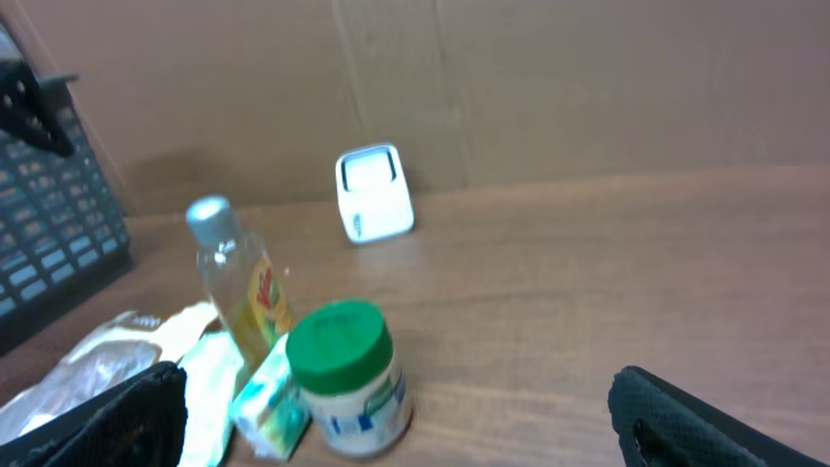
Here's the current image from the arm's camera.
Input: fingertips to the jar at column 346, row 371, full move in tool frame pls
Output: 38 millimetres to the left, then 105 millimetres down, then 117 millimetres forward
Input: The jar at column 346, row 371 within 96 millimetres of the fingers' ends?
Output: no
